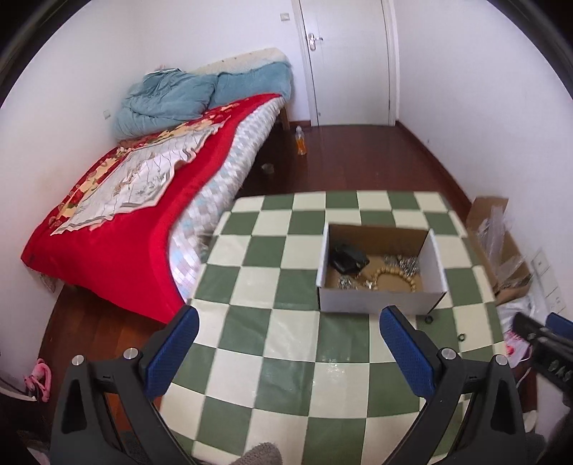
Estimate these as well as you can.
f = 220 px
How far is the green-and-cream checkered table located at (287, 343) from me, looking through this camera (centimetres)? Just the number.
29.8

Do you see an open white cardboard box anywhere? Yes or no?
yes

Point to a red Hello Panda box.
not in frame

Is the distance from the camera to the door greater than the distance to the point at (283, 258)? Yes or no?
yes

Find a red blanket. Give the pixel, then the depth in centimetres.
(143, 238), 44.1 cm

